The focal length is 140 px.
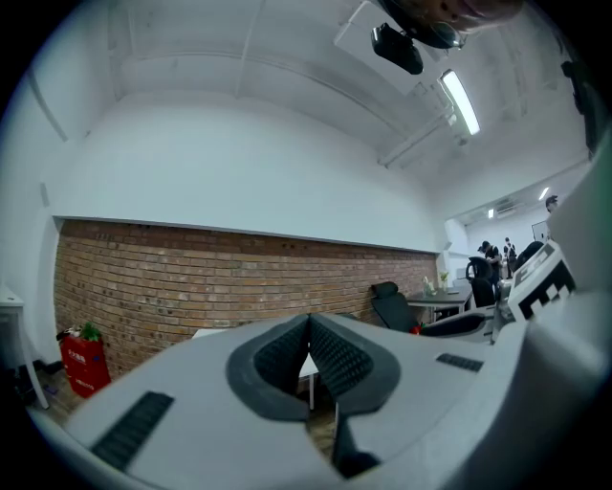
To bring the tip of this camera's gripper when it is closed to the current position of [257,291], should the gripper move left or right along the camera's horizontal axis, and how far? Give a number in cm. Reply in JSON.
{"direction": "left", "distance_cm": 36.2}

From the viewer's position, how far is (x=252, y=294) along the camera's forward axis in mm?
957

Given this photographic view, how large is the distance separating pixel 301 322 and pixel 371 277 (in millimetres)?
1583

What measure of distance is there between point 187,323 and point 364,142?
2982 millimetres

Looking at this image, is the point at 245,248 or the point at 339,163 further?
the point at 339,163

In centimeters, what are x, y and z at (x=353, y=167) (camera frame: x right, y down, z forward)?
(55.9, -94.2, 159.2)

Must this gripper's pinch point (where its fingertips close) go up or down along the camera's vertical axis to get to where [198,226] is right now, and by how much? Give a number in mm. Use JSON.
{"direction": "up", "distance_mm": 169}

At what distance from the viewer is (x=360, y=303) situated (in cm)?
133.3

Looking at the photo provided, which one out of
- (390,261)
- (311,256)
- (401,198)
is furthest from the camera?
(401,198)

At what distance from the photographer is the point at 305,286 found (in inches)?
44.77

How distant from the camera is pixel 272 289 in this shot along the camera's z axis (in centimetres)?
102.3

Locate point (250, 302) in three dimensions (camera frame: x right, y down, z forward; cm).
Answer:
(-40.2, 41.1, 93.4)

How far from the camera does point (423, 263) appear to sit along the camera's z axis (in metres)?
2.143

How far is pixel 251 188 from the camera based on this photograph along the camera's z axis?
3.225 ft

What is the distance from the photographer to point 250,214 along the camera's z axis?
93.8cm

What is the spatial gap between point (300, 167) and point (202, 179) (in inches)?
32.25

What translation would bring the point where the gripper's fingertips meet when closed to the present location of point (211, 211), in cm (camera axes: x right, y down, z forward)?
(-62.9, -26.4, 71.9)

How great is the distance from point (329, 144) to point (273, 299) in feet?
5.752

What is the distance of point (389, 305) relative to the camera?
48.60 inches

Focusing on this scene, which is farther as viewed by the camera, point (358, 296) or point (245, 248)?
point (358, 296)

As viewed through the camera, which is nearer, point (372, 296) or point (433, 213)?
point (372, 296)

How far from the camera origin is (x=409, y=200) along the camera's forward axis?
213.1cm

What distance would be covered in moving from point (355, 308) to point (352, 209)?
3.224 ft

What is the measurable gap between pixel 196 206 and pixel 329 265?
1.130 metres

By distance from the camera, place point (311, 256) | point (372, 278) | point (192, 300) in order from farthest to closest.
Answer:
point (372, 278)
point (311, 256)
point (192, 300)

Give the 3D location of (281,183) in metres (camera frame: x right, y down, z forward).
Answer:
(-0.207, -0.492, 1.102)

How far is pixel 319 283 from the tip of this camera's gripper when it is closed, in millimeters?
1128
